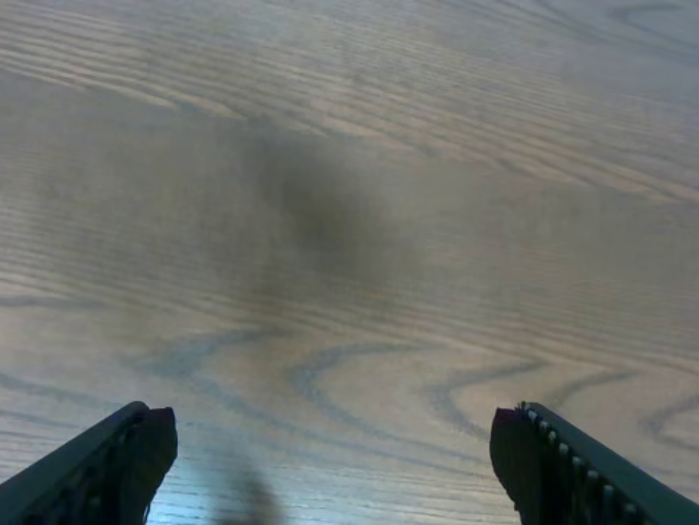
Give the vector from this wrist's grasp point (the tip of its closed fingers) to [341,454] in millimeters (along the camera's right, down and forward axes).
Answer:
(-3, 108, 254)

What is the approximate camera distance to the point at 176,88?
0.415m

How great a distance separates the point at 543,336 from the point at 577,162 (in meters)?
0.189

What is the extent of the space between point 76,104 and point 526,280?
419 mm

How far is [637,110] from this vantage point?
1.709ft

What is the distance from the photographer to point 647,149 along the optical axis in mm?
507

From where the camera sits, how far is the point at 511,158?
0.467m

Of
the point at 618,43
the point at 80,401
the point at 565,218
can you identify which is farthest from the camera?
the point at 618,43

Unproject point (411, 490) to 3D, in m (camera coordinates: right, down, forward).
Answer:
(0.046, 0.169, 0.351)

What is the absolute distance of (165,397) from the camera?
13.23 inches

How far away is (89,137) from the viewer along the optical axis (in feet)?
1.262

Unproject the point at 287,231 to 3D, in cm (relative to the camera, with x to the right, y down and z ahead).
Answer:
(-5.2, -2.6, 39.5)

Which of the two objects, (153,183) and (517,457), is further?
(153,183)

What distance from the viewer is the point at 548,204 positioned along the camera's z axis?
1.503ft

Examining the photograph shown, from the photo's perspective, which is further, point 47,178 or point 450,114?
point 450,114

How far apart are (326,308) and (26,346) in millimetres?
219

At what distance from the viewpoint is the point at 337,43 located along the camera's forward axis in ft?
1.529

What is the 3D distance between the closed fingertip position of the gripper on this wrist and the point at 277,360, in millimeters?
273

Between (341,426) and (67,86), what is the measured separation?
1.190ft

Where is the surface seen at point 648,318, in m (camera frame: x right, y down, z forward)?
(0.276, 0.052, 0.441)

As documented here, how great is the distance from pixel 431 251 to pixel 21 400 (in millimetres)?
332

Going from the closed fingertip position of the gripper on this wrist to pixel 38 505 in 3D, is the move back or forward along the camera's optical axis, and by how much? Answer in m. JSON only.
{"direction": "back", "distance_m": 0.037}

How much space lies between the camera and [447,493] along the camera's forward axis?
356 millimetres

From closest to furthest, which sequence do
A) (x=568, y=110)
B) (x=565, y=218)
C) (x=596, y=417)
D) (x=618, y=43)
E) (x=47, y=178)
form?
1. (x=47, y=178)
2. (x=596, y=417)
3. (x=565, y=218)
4. (x=568, y=110)
5. (x=618, y=43)

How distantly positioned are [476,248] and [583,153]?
170 mm

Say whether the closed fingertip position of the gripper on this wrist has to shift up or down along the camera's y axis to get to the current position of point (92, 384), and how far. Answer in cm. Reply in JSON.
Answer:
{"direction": "down", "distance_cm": 5.3}

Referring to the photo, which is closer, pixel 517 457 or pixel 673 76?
pixel 517 457
